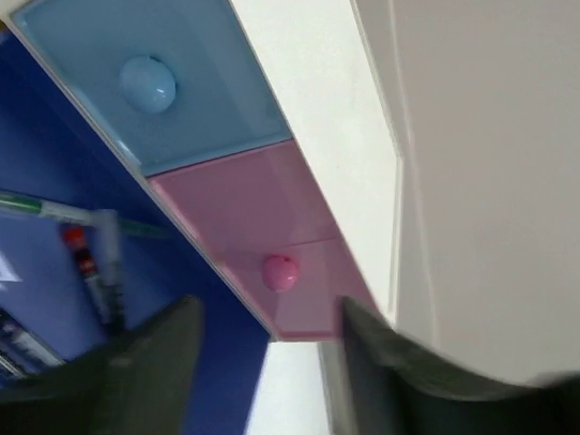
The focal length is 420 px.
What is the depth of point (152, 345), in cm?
10.0
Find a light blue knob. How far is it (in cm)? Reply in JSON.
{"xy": [146, 79], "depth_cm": 14.2}
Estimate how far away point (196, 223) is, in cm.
20.9
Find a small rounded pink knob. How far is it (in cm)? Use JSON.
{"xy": [278, 270], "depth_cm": 21.6}
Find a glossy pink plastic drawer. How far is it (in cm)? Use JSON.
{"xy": [253, 206], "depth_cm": 19.0}
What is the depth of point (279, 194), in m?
0.180
